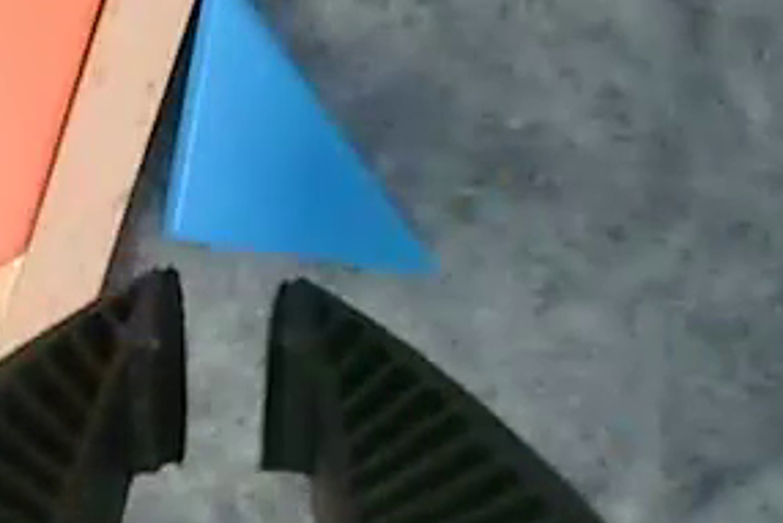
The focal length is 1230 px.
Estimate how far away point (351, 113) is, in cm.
15.7
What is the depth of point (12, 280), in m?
0.155
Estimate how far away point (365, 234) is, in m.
0.150
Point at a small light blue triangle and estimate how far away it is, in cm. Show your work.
Position in the image: (255, 165)
Edge pixels: (164, 222), (326, 110)
Apparent span = √((326 - 164)² + (222 - 110)²) = 197 px
True span ≈ 2.4 cm
Distance = focal length × true span / apparent span = 1230 × 2.4 / 197 = 15.0 cm
